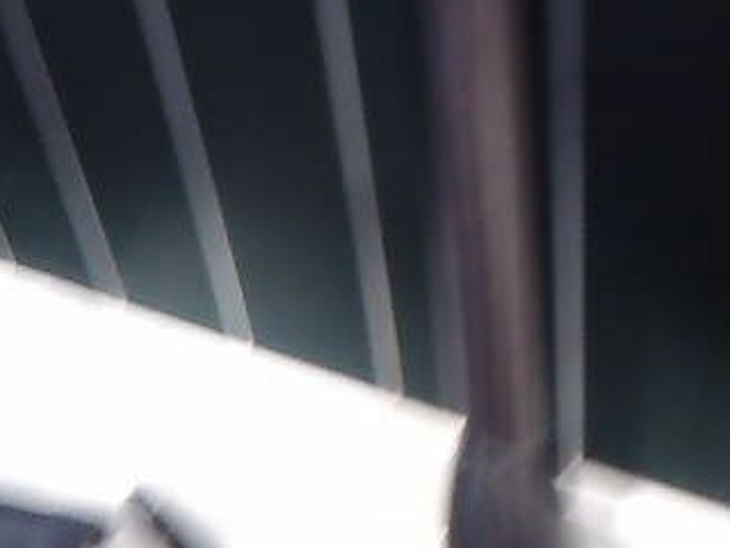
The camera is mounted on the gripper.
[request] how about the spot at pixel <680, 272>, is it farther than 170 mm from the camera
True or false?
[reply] True.
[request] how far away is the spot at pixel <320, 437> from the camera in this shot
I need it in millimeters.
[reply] 434 mm.
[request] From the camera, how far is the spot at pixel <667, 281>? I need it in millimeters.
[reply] 305 mm.
